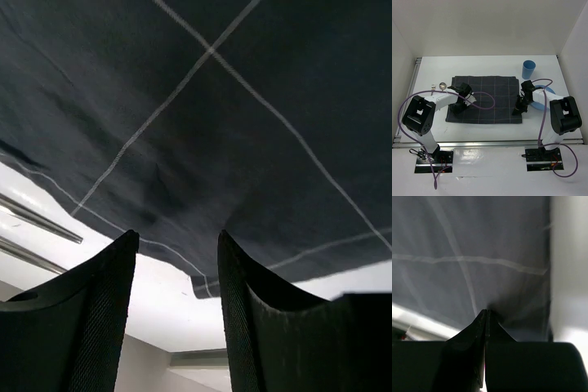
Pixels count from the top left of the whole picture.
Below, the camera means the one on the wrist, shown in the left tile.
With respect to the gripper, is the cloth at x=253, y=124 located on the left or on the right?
Right
